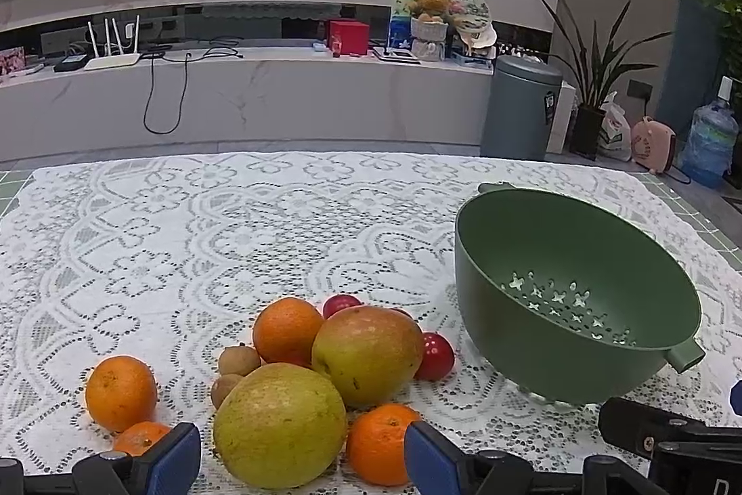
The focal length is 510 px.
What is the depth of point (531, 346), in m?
0.283
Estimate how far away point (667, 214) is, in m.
0.588
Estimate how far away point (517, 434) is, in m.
0.299
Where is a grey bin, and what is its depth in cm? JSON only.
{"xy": [526, 87], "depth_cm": 148.6}
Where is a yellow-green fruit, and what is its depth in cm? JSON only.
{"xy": [281, 423], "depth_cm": 24.0}
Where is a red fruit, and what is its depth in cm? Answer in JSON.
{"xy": [439, 359], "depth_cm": 32.6}
